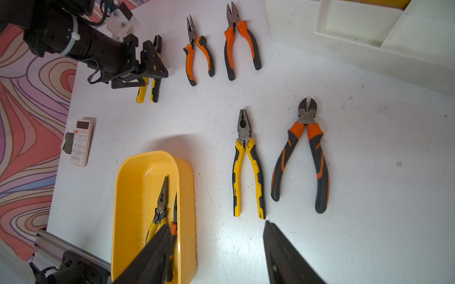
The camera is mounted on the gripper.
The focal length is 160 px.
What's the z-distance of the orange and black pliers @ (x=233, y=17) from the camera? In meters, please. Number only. 0.336
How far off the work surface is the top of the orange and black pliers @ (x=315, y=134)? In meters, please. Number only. 0.022
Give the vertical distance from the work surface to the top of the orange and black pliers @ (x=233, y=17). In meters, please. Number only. 0.019
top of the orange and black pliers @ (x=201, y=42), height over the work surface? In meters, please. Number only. 0.023
